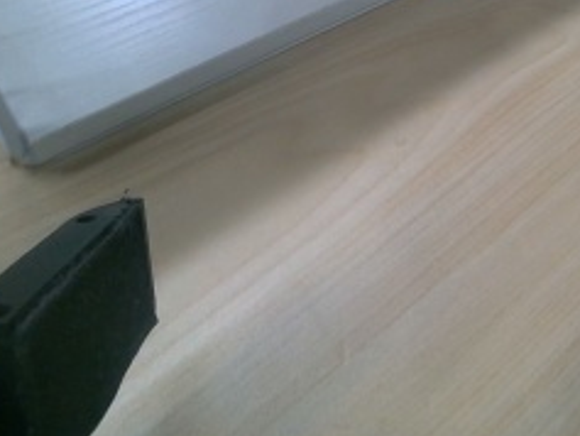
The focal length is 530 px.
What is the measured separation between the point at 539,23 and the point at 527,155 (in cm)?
7.6

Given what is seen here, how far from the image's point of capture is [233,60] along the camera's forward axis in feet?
0.572

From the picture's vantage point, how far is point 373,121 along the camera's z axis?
0.182 metres

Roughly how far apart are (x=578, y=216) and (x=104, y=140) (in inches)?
6.10

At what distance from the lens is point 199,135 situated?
0.564ft

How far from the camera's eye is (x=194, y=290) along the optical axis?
147 mm

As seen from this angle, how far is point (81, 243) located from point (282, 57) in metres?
0.131

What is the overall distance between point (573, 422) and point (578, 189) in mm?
78

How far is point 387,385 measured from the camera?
0.454ft

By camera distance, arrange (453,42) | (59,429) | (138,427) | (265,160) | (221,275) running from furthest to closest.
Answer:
1. (453,42)
2. (265,160)
3. (221,275)
4. (138,427)
5. (59,429)

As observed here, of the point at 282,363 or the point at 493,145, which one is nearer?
the point at 282,363

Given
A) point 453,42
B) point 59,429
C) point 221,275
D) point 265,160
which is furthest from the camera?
point 453,42

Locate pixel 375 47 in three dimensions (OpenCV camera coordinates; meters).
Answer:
(0.033, -0.066, 0.200)

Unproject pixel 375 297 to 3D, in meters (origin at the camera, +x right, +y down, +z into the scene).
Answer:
(0.024, 0.022, 0.150)

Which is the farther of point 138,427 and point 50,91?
point 50,91

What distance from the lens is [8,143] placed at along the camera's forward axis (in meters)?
0.153

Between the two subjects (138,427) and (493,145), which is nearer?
(138,427)

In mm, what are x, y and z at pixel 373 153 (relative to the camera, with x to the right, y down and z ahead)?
(28, -22, 175)

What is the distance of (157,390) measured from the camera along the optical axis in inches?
5.27

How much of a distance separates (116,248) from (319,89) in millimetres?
119

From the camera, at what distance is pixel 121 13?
0.568 feet

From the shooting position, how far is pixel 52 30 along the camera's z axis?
167 millimetres

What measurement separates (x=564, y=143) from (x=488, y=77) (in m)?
0.038
